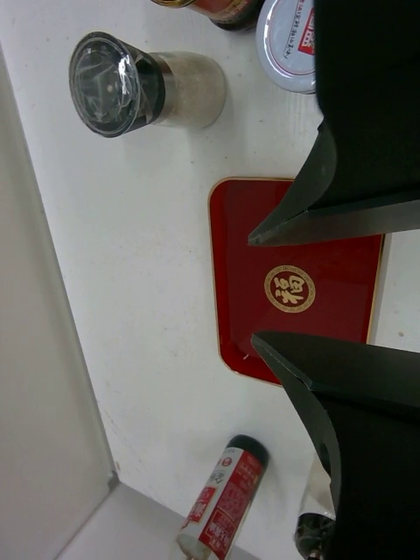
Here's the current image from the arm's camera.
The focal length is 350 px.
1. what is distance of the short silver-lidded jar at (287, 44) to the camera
About 19.8 centimetres
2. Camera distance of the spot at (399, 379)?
About 8.3 centimetres
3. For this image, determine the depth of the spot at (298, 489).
About 49.0 centimetres
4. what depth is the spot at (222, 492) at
About 42.3 centimetres
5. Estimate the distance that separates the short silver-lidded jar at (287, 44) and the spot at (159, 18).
About 18.9 centimetres
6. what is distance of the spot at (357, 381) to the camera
About 8.2 centimetres
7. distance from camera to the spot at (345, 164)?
About 4.4 centimetres
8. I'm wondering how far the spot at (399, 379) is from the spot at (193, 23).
About 34.5 centimetres
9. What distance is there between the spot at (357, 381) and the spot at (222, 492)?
About 41.8 centimetres
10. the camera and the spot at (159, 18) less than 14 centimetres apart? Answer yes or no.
No
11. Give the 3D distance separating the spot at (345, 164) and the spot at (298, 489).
About 55.8 centimetres
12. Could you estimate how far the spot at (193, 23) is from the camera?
About 30.7 centimetres
